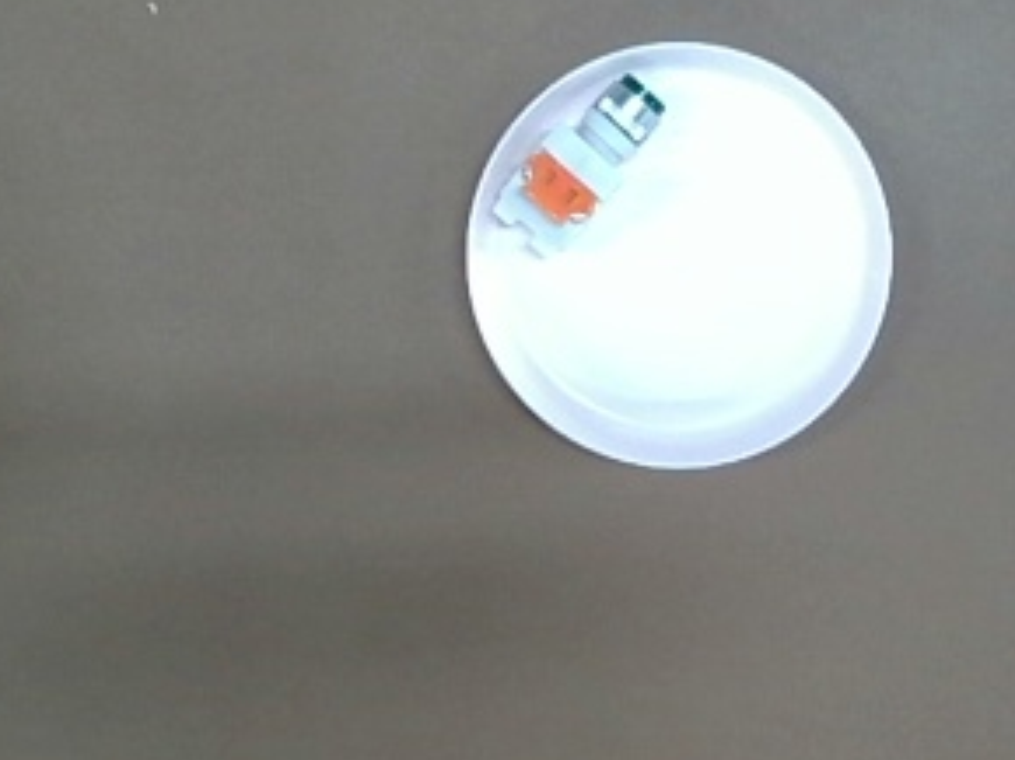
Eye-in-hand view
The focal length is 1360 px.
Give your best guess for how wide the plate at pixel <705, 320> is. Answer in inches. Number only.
7.3
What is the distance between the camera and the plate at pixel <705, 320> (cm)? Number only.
60.6
